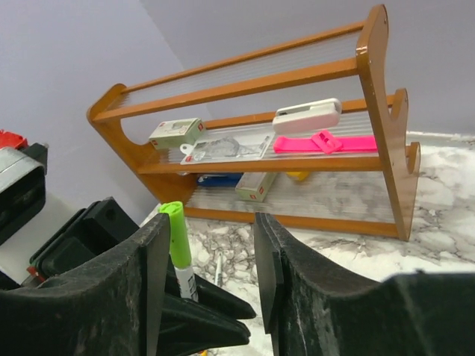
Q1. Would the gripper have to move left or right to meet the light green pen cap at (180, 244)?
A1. It's left for the light green pen cap at (180, 244).

